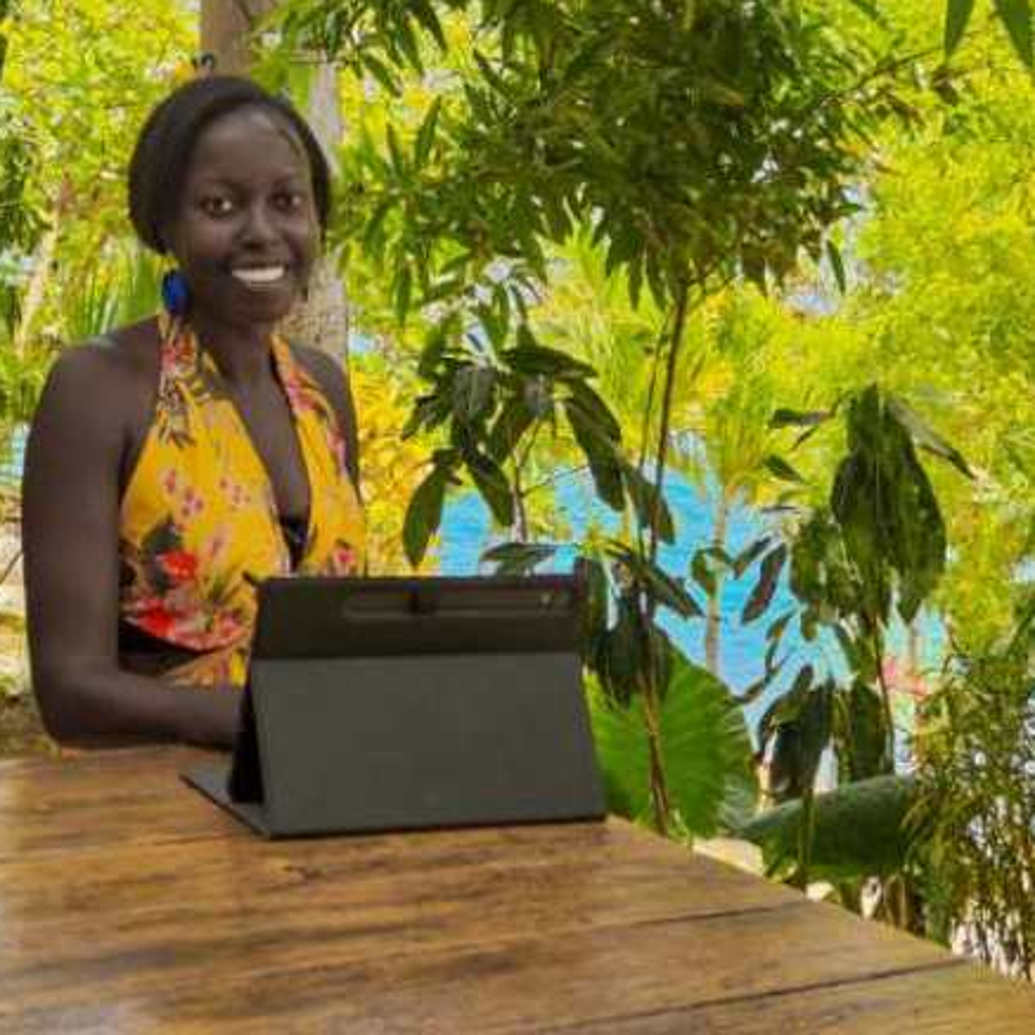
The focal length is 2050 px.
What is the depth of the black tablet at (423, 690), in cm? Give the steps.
Edges: (189, 773), (600, 770)
Real size: about 31.7 cm
Apparent size = sqrt((600 - 189)^2 + (773 - 770)^2) = 411 px
Distance = focal length * real size / apparent size = 2050 * 31.7 / 411 = 158.1 cm
